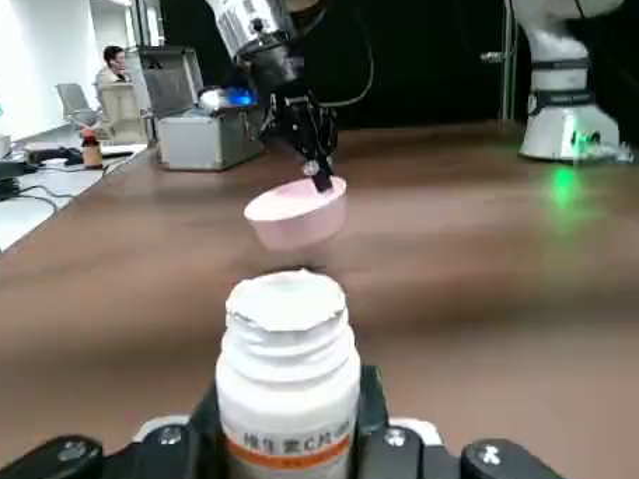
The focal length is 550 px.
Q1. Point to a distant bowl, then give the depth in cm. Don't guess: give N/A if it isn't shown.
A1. 294,213, 60.1 cm

